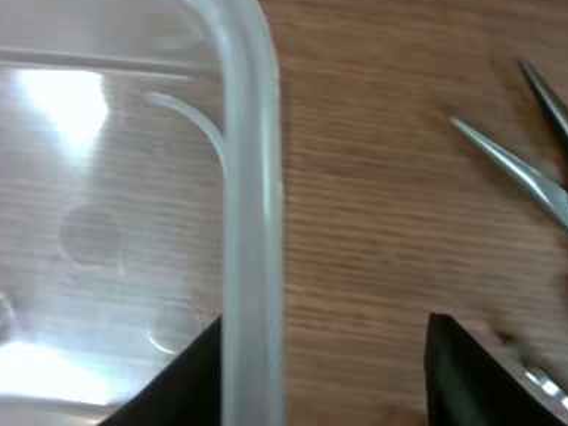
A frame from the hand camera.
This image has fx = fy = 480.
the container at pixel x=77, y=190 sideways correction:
Left: 81 millimetres.
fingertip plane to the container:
59 millimetres.
